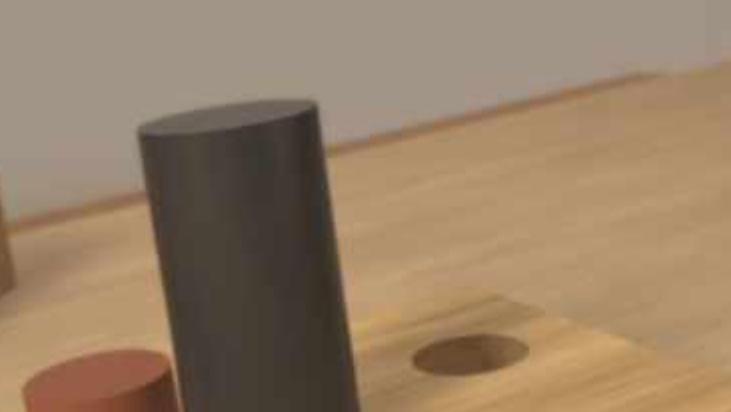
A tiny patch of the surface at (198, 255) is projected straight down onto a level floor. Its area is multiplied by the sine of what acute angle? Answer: Approximately 0°.
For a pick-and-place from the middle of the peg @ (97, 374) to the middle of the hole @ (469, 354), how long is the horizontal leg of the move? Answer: Approximately 8.1 cm.
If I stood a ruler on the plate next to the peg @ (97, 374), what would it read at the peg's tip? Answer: Approximately 1.2 cm.
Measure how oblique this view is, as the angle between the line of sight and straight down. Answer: Approximately 78°.
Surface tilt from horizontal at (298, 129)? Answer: Approximately 90°.
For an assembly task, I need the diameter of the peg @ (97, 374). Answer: Approximately 3.1 cm.
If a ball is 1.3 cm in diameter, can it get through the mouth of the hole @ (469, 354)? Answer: Yes.
